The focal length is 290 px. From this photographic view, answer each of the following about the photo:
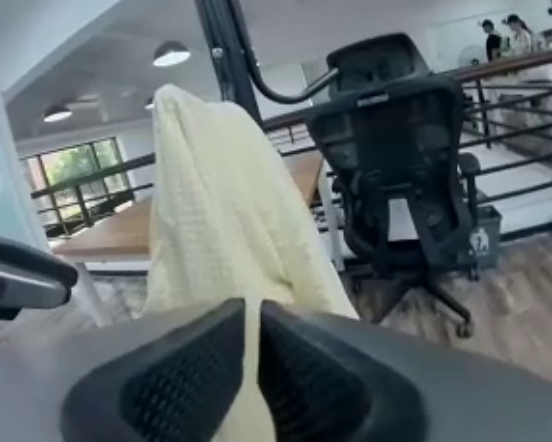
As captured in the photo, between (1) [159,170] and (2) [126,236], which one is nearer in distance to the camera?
(1) [159,170]

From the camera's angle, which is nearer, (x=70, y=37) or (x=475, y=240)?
(x=475, y=240)

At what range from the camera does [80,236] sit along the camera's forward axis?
1.097 m

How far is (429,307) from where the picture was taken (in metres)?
1.307

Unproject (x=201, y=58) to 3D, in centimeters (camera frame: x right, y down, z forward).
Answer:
(-173.2, -378.2, 600.0)

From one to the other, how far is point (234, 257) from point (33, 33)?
10.319ft

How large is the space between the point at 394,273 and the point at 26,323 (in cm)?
279.1

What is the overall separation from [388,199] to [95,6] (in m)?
2.357

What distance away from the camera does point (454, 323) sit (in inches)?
46.02

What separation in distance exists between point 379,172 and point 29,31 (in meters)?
3.138

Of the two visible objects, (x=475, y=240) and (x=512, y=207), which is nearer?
(x=475, y=240)

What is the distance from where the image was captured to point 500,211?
5.371ft

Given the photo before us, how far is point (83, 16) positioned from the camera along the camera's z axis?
1.605 meters

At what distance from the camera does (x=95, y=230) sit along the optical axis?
1138mm

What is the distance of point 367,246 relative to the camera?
1137 mm

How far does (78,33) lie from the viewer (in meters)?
1.707

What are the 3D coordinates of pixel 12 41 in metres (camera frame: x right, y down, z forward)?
(-2.629, -1.671, 1.863)

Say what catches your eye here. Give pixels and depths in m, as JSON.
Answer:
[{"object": "pale yellow garment", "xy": [220, 207], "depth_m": 0.213}]
